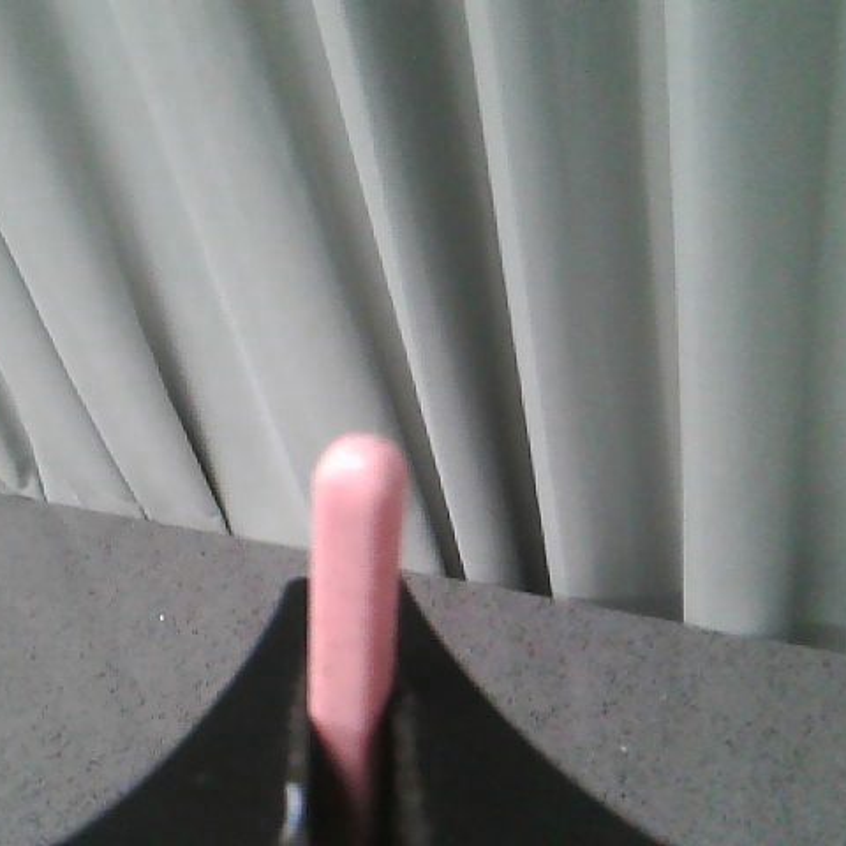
### What depth would a depth sensor at the camera report for the smooth pink chopstick at 358,474 in mm? Number only.
74

### How long is the smooth pink chopstick at 358,474 please in mm? Number only.
33

